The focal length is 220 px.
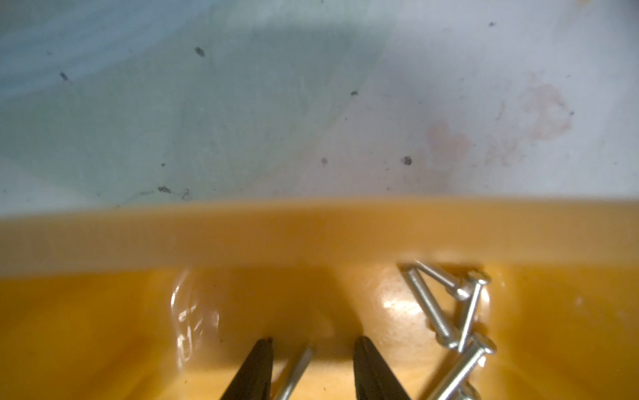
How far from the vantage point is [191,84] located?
75mm

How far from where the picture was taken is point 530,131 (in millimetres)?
76

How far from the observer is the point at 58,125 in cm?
7.8

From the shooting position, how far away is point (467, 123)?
0.08m

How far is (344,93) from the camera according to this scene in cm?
7.5

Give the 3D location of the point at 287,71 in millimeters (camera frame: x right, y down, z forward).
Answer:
(-8, -44, 74)

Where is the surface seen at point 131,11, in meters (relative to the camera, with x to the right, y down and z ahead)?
(-0.057, -0.060, 0.071)

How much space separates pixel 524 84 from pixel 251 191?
0.10 metres

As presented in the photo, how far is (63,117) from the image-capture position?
0.253 ft

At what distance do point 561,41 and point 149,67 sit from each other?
5.20 inches

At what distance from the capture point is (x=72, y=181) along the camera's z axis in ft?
0.27

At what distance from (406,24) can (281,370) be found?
12.5cm

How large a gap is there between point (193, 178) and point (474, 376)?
13.0 cm

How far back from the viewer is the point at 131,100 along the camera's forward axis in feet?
0.25
